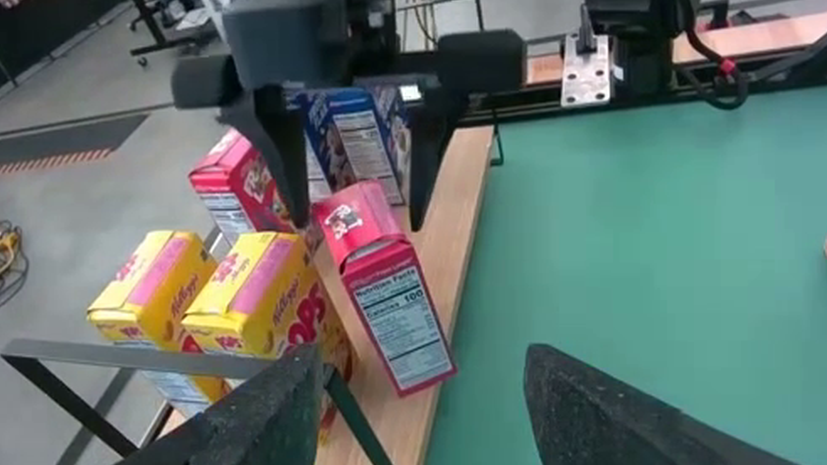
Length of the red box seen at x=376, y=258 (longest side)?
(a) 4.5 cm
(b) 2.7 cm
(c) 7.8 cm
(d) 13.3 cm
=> (d)
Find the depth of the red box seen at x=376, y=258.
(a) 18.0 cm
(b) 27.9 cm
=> (b)
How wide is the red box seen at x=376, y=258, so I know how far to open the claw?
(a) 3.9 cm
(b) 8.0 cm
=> (a)
